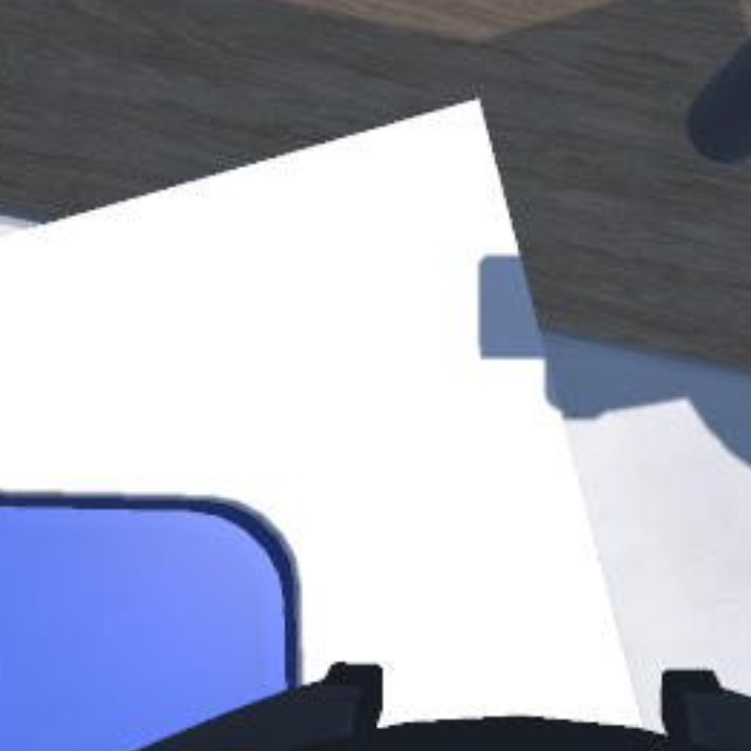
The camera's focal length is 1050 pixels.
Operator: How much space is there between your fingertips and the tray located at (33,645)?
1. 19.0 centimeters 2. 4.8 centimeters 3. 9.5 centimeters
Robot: 1
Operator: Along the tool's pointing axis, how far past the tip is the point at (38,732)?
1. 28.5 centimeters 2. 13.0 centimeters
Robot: 2
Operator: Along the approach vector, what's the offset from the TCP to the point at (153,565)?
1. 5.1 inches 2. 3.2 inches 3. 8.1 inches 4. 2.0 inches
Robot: 1
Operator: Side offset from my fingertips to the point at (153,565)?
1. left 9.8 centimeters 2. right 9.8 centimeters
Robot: 1
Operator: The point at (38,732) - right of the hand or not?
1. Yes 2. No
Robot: 2
